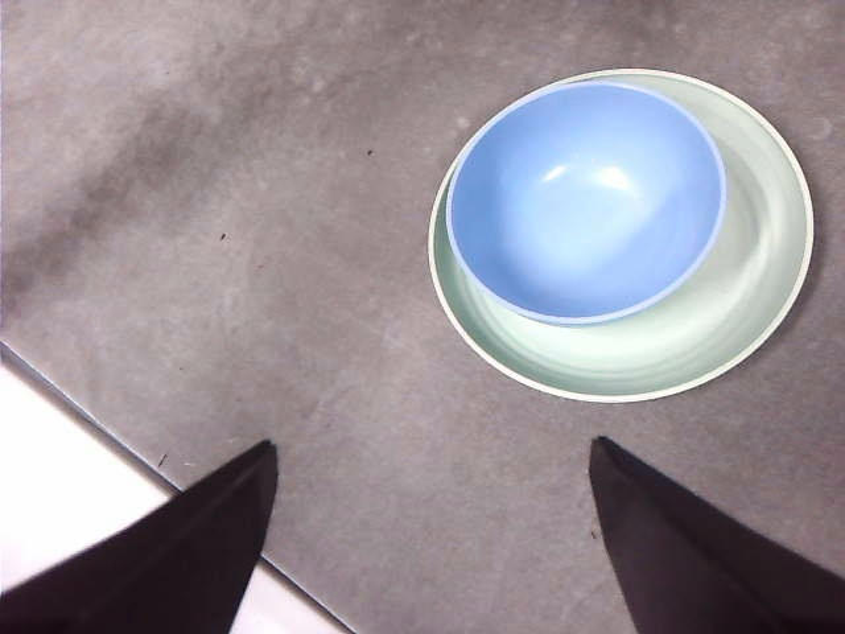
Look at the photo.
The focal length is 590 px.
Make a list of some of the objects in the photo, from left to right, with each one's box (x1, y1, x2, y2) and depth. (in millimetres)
- pale green plate: [429, 69, 813, 402], 318 mm
- blue bowl: [446, 82, 726, 325], 368 mm

